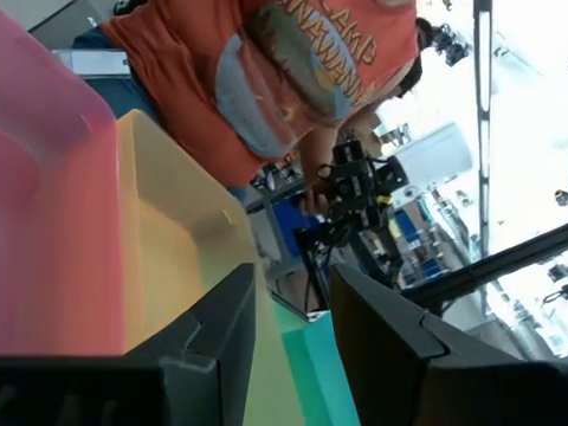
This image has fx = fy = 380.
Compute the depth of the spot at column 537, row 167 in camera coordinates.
2.89 m
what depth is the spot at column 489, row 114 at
3.14 m
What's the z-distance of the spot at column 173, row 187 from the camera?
0.37 m
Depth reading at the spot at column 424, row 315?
0.07 m
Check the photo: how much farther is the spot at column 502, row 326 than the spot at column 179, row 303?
3.35 m
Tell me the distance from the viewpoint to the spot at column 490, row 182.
3.36 m
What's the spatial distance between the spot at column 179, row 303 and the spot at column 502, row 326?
4.09 m
